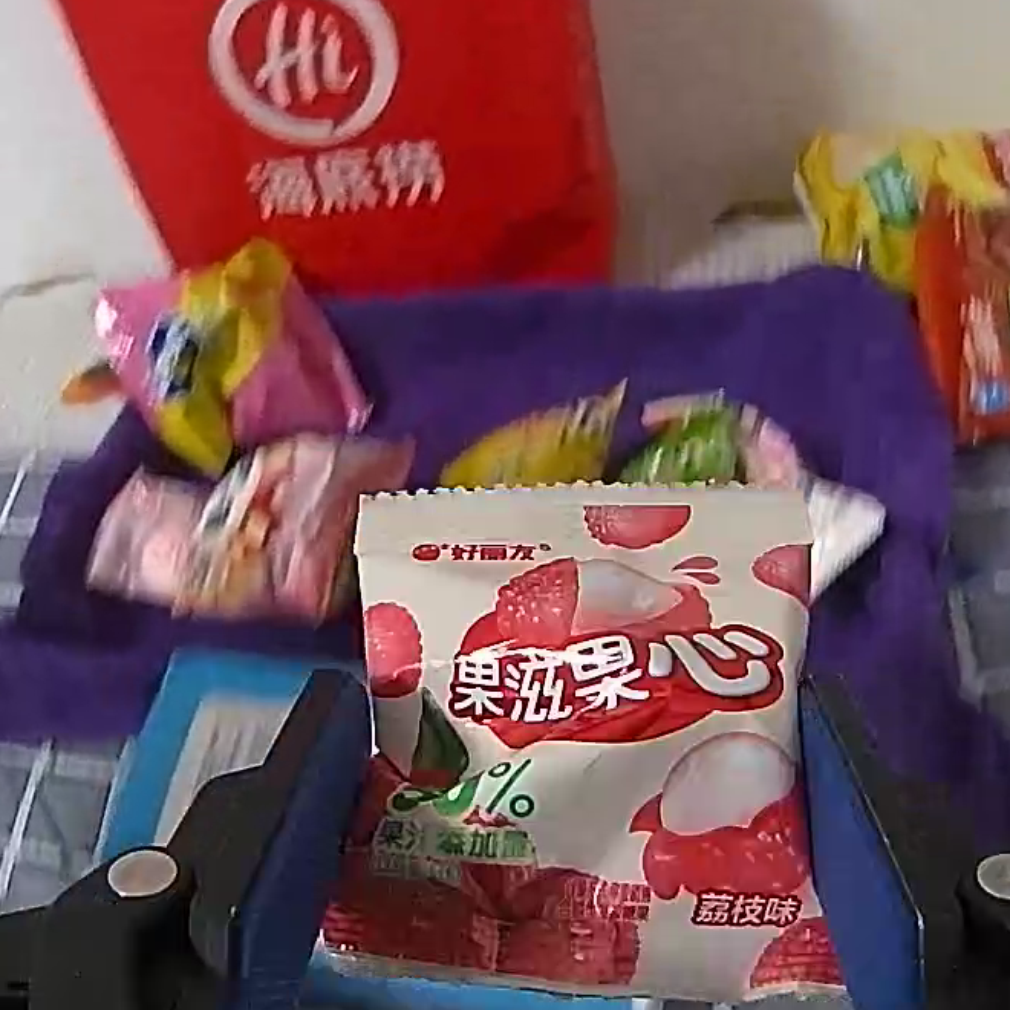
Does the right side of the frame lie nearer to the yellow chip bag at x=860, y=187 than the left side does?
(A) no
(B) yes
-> B
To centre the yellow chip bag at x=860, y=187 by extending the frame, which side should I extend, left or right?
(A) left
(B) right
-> B
